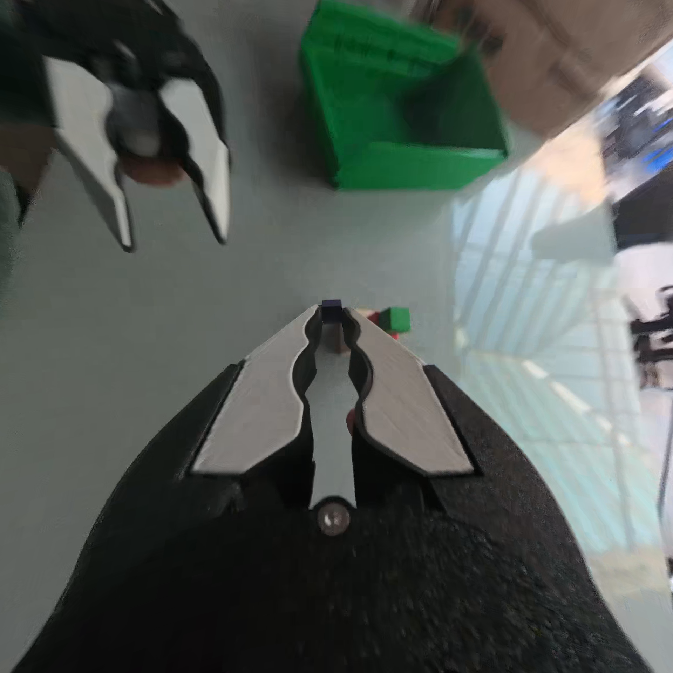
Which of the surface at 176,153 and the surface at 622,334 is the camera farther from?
surface at 622,334

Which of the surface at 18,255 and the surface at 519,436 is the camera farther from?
surface at 519,436

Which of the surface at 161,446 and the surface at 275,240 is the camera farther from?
surface at 275,240

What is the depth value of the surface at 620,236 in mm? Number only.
1775

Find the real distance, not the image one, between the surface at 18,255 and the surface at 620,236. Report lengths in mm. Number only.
2633

